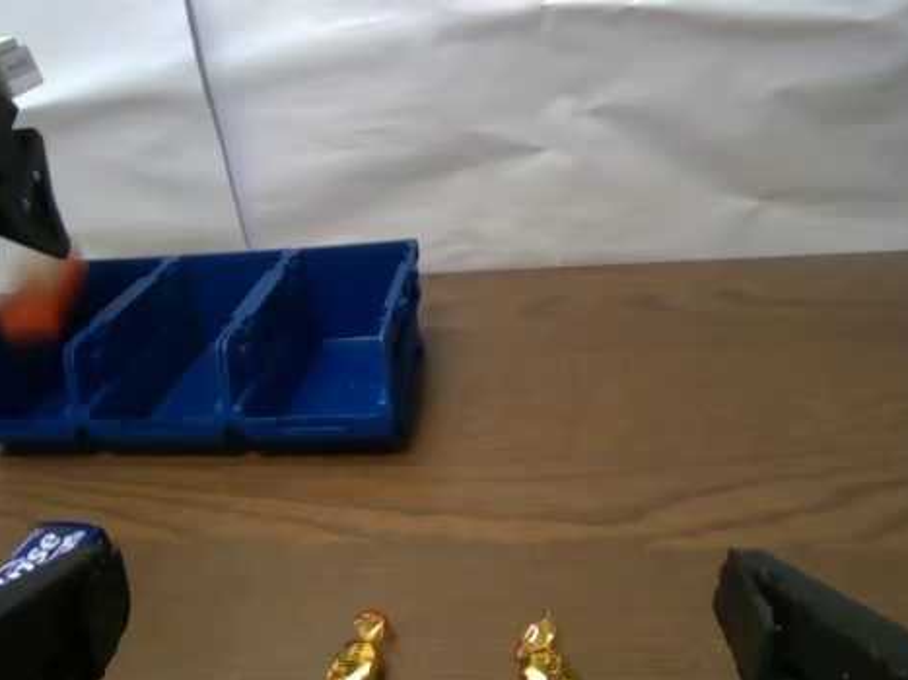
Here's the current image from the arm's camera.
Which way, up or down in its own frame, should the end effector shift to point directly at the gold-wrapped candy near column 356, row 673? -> The gripper should go down.
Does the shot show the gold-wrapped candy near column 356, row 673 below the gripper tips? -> Yes.
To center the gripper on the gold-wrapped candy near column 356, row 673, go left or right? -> I'd say left.
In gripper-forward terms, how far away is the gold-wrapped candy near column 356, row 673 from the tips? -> Around 90mm to go.
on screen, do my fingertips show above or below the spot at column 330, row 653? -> The fingertips appear above the spot at column 330, row 653 in the 2D image.
